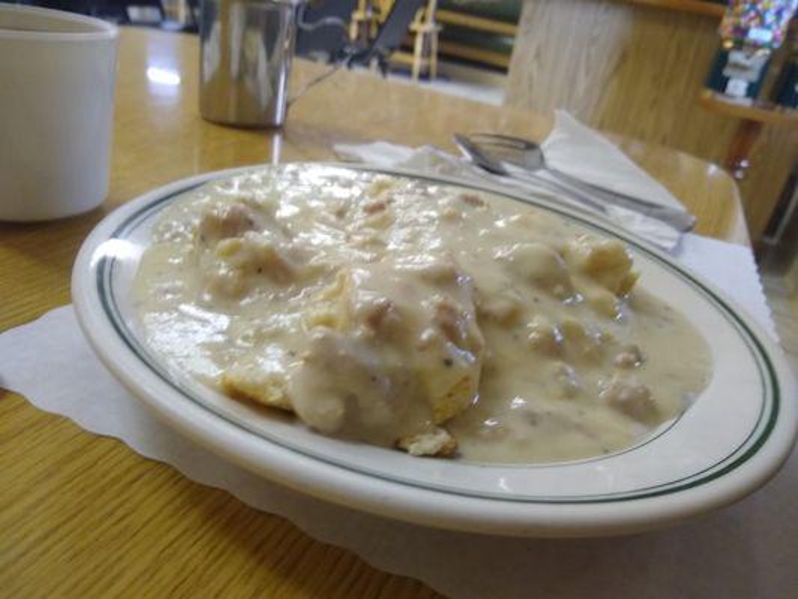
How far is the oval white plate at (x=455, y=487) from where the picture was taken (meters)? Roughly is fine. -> The z-distance from the camera to the oval white plate at (x=455, y=487) is 0.35m.
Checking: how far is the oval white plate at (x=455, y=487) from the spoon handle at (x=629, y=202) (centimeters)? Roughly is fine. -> Taking depth into account, the oval white plate at (x=455, y=487) and the spoon handle at (x=629, y=202) are 37cm apart.
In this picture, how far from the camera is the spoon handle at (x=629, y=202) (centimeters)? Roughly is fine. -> The range from the camera to the spoon handle at (x=629, y=202) is 67cm.
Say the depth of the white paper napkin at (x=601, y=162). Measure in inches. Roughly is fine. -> The camera sees the white paper napkin at (x=601, y=162) at a depth of 30in.
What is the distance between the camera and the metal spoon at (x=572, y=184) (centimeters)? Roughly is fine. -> In camera coordinates, the metal spoon at (x=572, y=184) has a depth of 68cm.
